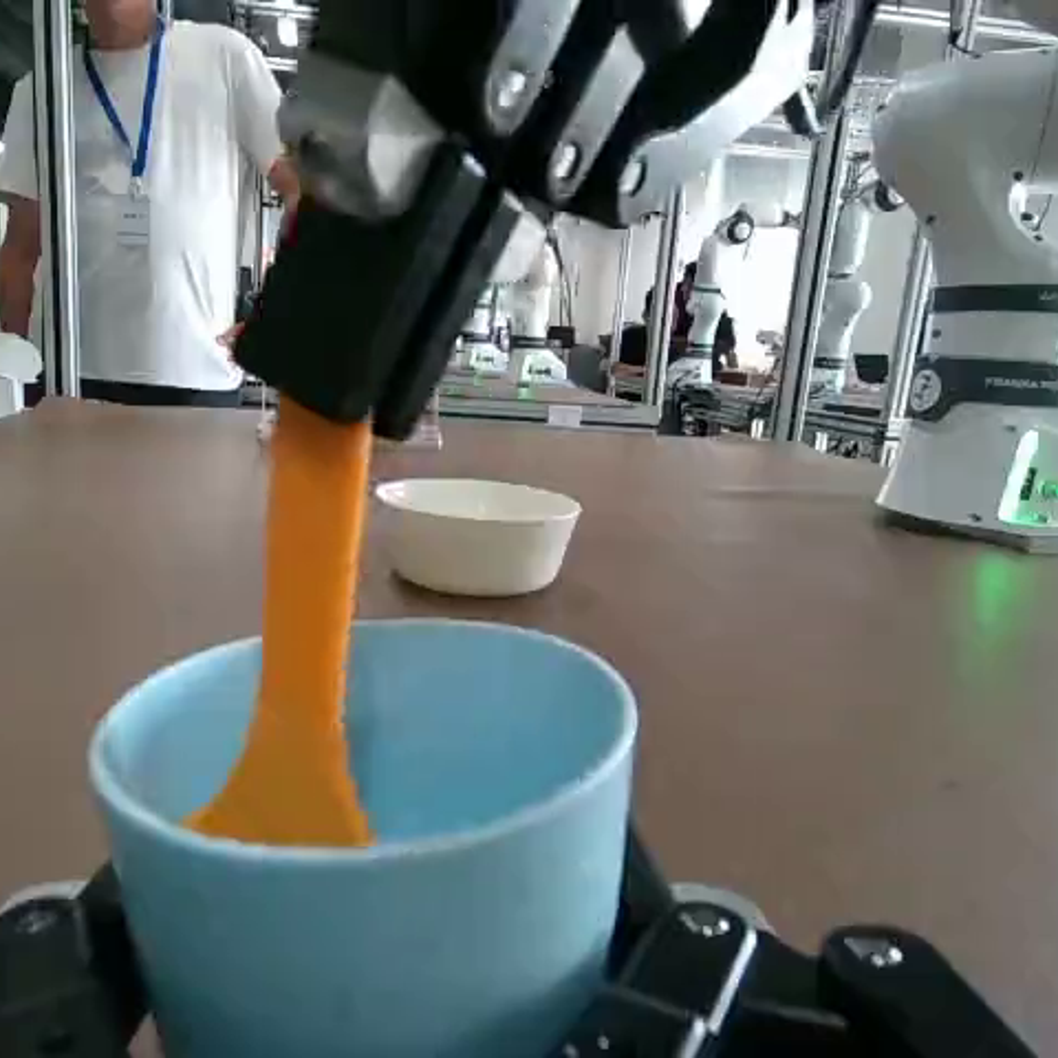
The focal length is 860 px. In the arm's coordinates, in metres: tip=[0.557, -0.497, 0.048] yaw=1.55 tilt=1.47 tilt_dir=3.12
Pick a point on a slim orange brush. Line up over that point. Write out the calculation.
Slim orange brush: at (305, 640)
Where the gripper would land: (397, 818)
Gap right in the image ≈ -0.012 m
Gap up in the image ≈ -0.033 m (measured parallel to the ground, though from here the point appears above the landing spot)
Image right, in the arm's axes = (cos(yaw), sin(yaw)) = (cos(1.55), sin(1.55)) = (0.021, 1.000)
Image up, in the arm's axes = (-sin(yaw), cos(yaw)) = (-1.000, 0.021)
Move = gap right · image right + gap up · image up = -0.012 · (0.021, 1.000) + (-0.033) · (-1.000, 0.021) = (0.033, -0.013) m
New position = tip + move = (0.557, -0.497) + (0.033, -0.013) = (0.590, -0.510) m
Distance to move = √(0.033² + (-0.013)²) = 0.035 m
Lined up before the move (within 0.02 m)? 0.035 ≥ 0.02, so no
